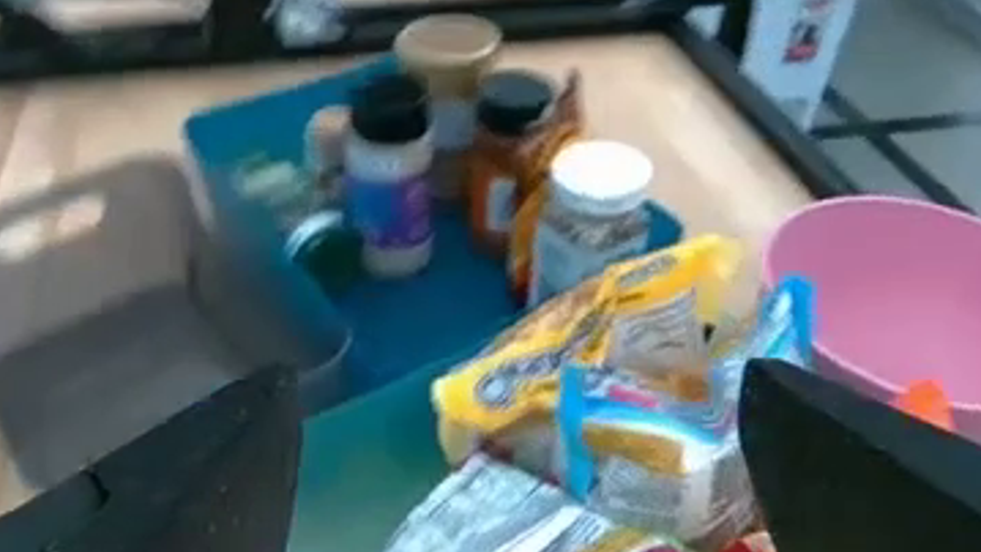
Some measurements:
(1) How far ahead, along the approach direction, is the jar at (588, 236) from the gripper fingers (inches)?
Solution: Something like 11.6 in.
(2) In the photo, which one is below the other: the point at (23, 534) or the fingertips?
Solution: The point at (23, 534) appears below the fingertips in the photo.
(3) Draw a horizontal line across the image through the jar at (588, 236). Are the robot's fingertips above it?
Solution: No.
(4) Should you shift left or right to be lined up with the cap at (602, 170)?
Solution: Right, I think.
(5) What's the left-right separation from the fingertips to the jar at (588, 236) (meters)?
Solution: It comes to 0.061 m right.
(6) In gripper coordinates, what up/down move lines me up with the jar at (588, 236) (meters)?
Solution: The TCP, moving up or down in the gripper's own frame to center on the jar at (588, 236), needs to go 0.089 m down.
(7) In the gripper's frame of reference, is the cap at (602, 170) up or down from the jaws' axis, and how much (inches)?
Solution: The up/down move of the end effector in its own frame that lines it up with the cap at (602, 170) is 2.4 in down.
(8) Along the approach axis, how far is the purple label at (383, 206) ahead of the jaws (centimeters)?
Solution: Around 36.4 cm to go.
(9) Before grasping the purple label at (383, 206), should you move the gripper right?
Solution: no
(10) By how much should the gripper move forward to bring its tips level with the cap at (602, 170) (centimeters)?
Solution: 30.7 cm in the pointing direction.
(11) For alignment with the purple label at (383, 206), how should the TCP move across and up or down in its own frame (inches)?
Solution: The gripper should go 1.5 in left and 3.8 in down.
